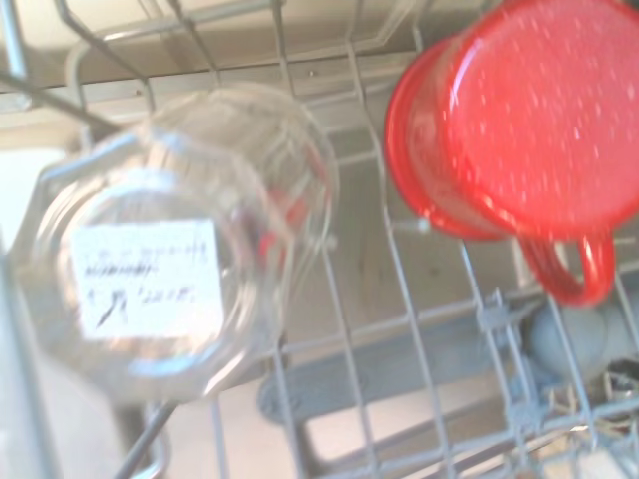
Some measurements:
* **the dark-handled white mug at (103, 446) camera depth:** Not in the image
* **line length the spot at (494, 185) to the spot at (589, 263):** 4.6 cm
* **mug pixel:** (519, 119)
